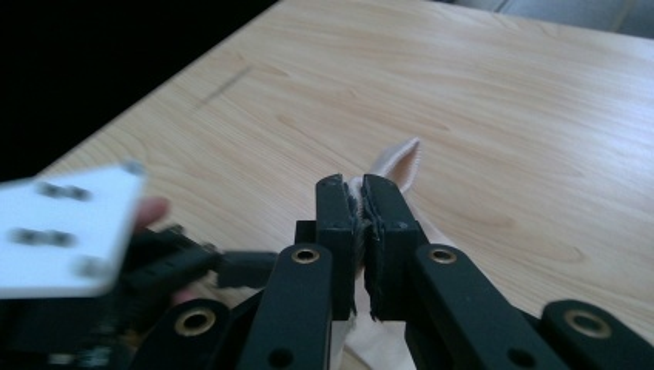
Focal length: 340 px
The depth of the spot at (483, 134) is 266 millimeters.
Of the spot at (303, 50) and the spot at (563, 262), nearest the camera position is the spot at (563, 262).
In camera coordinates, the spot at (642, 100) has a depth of 261 millimeters.
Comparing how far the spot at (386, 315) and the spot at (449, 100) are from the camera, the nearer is the spot at (386, 315).
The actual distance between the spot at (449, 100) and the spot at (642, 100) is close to 143 millimeters.
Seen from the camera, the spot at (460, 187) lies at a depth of 241 millimeters.
